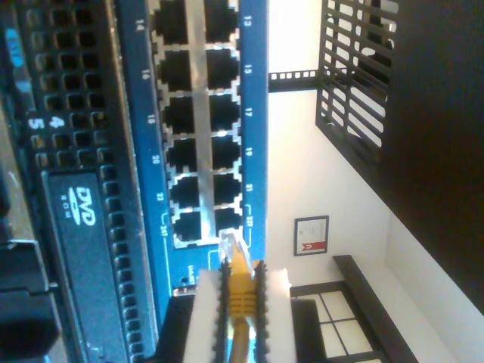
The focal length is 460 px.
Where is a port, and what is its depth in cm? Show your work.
Pixel: (224, 110)
Edge pixels: (223, 94), (226, 129)
Span in the image = √((226 − 223)² + (129 − 94)²) = 35 px
Physical span ≈ 1.1 cm
Distance = focal length × physical span ÷ span in the image = 460 × 1.1 ÷ 35 = 14.5 cm
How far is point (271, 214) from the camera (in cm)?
314.3
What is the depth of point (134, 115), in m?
0.14
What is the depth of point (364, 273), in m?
3.47
